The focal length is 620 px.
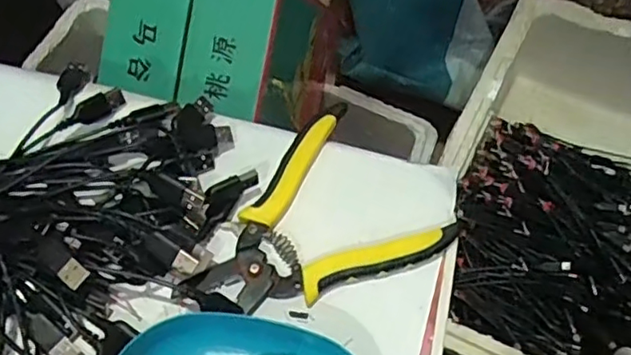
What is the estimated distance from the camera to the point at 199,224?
38.0cm

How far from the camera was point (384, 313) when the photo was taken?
1.204ft

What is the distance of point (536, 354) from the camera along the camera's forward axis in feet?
1.932

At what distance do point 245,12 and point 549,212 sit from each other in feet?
1.119

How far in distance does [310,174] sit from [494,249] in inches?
11.00

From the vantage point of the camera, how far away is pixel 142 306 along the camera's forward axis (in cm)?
36.0

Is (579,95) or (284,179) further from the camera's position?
(579,95)

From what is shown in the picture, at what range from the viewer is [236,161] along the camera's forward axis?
0.407m

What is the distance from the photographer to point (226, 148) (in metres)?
0.409

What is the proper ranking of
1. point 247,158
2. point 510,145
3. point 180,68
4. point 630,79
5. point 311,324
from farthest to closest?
point 630,79, point 510,145, point 180,68, point 247,158, point 311,324

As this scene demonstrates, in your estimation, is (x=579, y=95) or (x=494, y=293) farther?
(x=579, y=95)

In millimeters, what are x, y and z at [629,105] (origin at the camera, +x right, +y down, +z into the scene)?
(408, -93, 811)

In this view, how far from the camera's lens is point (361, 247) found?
37.7 centimetres

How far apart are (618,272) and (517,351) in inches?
4.66

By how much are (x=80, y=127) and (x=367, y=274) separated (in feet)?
0.679

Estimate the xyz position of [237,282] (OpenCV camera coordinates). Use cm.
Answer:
(-4.6, 6.2, 36.9)

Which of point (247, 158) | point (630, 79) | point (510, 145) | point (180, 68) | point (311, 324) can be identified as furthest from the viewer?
point (630, 79)

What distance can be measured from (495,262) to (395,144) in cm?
23.4

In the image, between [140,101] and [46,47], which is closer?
[140,101]

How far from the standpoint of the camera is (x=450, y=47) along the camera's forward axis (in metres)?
0.883

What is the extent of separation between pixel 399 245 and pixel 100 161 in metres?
0.195

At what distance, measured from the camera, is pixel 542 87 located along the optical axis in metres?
0.833

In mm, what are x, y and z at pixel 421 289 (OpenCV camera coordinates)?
(63, 67, 372)
